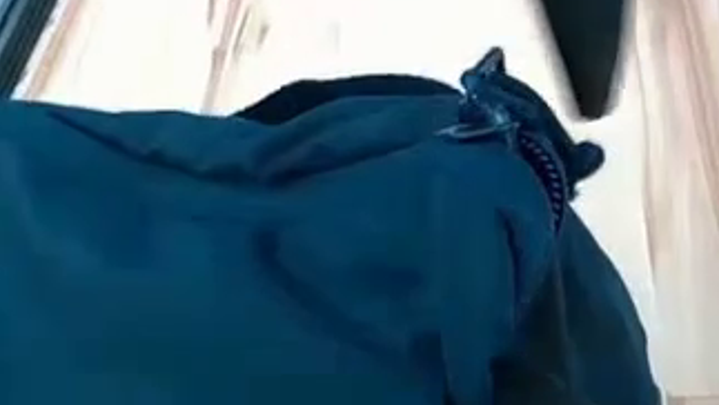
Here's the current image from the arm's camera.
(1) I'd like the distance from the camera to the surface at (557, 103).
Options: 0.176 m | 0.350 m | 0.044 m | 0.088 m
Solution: 0.350 m
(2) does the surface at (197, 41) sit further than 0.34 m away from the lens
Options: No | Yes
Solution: Yes
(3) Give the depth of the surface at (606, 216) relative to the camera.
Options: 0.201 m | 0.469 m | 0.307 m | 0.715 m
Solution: 0.307 m
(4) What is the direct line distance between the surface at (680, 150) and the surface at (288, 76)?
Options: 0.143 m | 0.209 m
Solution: 0.209 m
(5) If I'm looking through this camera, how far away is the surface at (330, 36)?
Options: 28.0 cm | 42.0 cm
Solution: 42.0 cm
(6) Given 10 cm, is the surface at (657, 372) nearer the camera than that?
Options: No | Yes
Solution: No
